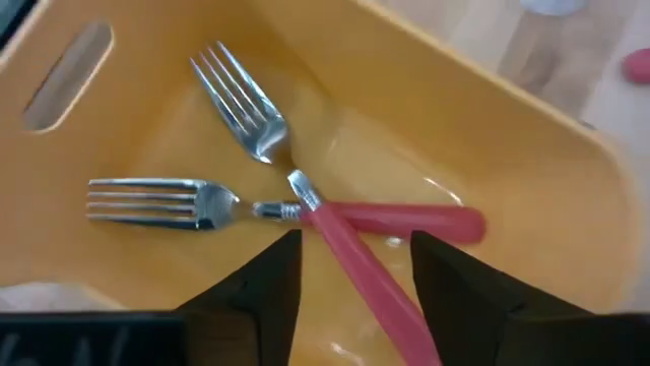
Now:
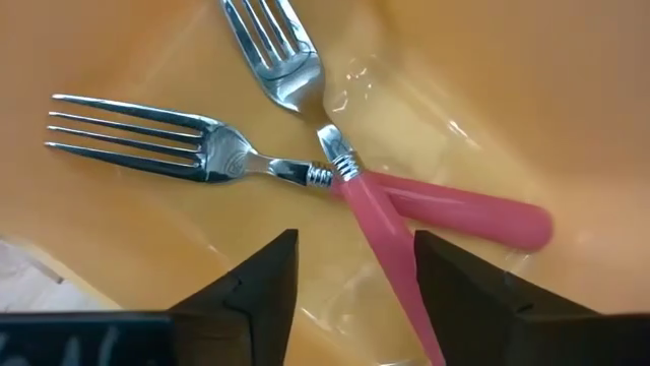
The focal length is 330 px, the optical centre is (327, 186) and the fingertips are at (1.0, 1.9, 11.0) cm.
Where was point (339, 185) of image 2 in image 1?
[307, 215]
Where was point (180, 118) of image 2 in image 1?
[178, 183]
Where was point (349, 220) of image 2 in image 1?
[321, 243]
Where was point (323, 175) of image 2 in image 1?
[292, 209]
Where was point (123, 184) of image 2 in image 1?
[140, 239]
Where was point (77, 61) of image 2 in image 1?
[105, 152]
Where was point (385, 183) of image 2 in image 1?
[343, 208]
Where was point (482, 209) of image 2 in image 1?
[425, 217]
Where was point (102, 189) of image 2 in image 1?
[125, 244]
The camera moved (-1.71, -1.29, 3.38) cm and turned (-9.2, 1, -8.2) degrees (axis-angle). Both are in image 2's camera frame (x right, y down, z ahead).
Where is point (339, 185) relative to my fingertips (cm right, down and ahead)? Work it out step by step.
In image 1: (307, 215)
Lens distortion: small
With the camera's turn undone = (307, 215) rotated by (9.2, -1, 8.2) degrees = (301, 159)
Parallax in x = 301 - 339 = -38 px
Pixels from centre = 301 - 327 = -26 px
Depth = (focal length * move right - pixels from centre * move ahead) / parallax = (330 * (-1.71) - (-26) * 3.38) / (-38) = (-564.3 - (-87.88)) / (-38) = -476.42 / (-38) = 12.5 cm
Right of the camera = (x - centre x) * depth / focal length = (339 - 327) * 12.5 / 330 = 0.5 cm
Down from the camera = (y - centre y) * depth / focal length = (185 - 186) * 12.5 / 330 = 0.0 cm
Offset = (right, down, depth) - fingertips = (0.5, 0.0, 12.5) - (1.0, 1.9, 11.0) = (-0.5, -1.9, 1.5) cm
Between the fingers? no
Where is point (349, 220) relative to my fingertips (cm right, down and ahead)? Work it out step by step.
In image 1: (321, 243)
Lens distortion: small
With the camera's turn undone = (321, 243) rotated by (9.2, -1, 8.2) degrees = (311, 188)
Parallax in x = 311 - 349 = -38 px
Pixels from centre = 311 - 327 = -16 px
Depth = (focal length * move right - pixels from centre * move ahead) / parallax = (330 * (-1.71) - (-16) * 3.38) / (-38) = (-564.3 - (-54.08)) / (-38) = -510.22 / (-38) = 13.4 cm
Right of the camera = (x - centre x) * depth / focal length = (349 - 327) * 13.4 / 330 = 0.9 cm
Down from the camera = (y - centre y) * depth / focal length = (220 - 186) * 13.4 / 330 = 1.4 cm
Offset = (right, down, depth) - fingertips = (0.9, 1.4, 13.4) - (1.0, 1.9, 11.0) = (-0.1, -0.5, 2.4) cm
Between the fingers? no
